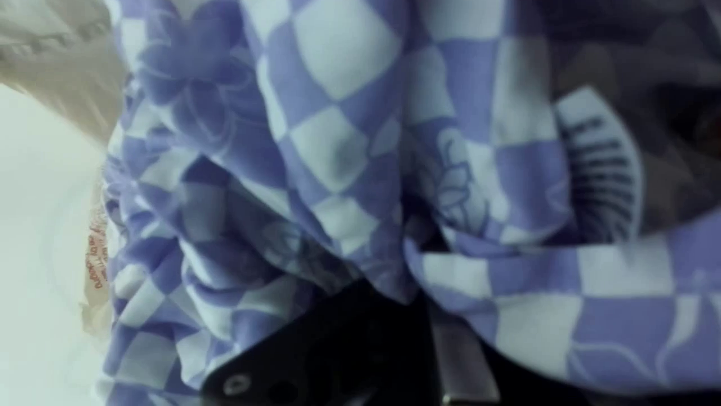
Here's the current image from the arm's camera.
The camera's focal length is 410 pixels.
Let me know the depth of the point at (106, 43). 20.9 cm
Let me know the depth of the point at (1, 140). 23.2 cm
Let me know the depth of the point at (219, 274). 11.1 cm
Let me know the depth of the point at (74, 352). 24.9 cm
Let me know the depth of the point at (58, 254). 23.7 cm
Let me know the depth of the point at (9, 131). 23.0 cm
